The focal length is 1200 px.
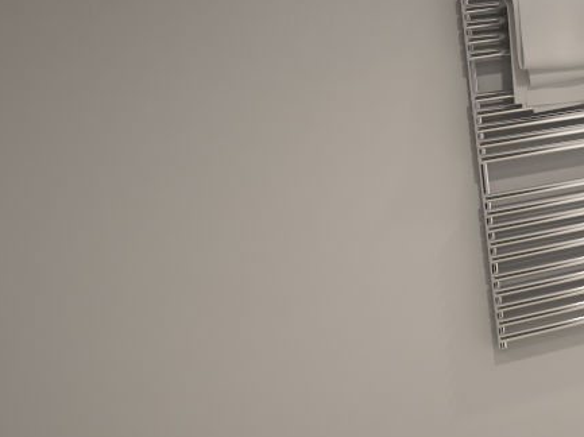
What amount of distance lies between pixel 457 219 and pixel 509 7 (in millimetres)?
494

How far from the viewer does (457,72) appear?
8.75 ft

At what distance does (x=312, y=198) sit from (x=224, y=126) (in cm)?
25

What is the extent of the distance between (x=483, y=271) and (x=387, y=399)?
36cm

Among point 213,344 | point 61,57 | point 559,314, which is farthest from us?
point 559,314

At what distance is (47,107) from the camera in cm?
241

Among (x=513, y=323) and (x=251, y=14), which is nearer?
(x=251, y=14)

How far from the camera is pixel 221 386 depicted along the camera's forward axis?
2575mm

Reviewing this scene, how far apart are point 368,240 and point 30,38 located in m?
0.83

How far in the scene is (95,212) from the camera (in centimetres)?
246

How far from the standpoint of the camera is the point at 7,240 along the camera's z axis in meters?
2.41

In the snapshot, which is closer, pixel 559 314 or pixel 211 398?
pixel 211 398

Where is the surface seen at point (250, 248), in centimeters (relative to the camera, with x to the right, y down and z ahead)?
(-9, 6, 256)

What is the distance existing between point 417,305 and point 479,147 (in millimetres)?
378

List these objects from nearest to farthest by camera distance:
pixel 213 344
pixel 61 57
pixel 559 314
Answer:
1. pixel 61 57
2. pixel 213 344
3. pixel 559 314

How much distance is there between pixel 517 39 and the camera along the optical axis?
261 cm

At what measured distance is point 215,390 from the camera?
2572 millimetres

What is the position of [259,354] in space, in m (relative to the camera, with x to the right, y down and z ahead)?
(-0.06, 0.28, 2.59)

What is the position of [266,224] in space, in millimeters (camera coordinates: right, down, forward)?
(-52, 11, 2567)

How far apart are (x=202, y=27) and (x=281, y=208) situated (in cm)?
42

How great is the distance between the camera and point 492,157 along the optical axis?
2664mm

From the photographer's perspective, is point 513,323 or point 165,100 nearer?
point 165,100

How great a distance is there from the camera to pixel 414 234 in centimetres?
267
